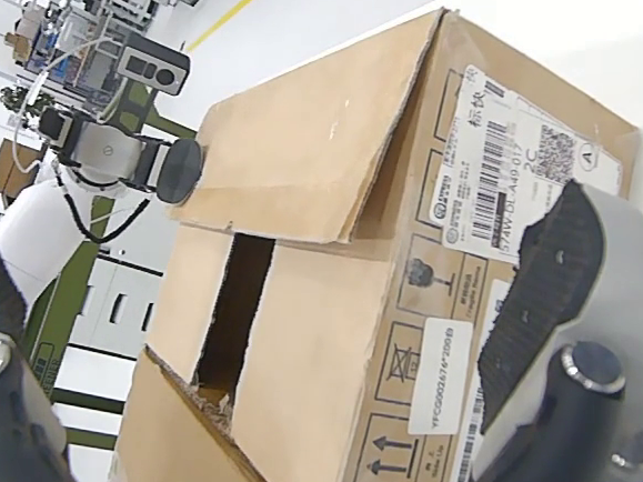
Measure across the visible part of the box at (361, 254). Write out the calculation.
True size ≈ 23.4 cm
Opposite edges: (249, 463), (482, 31)
Size in pixels = √((482 − 249)² + (463 − 31)²) = 491 px
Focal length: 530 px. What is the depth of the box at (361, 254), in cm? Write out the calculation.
Distance = focal length × true size ÷ size in pixels = 530 × 23.4 ÷ 491 = 25.3 cm
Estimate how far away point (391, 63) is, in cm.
25.6
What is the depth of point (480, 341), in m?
0.24
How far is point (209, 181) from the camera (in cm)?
42.3
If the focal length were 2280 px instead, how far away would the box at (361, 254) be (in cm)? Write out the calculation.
Distance = focal length × true size ÷ size in pixels = 2280 × 23.4 ÷ 491 = 108.7 cm
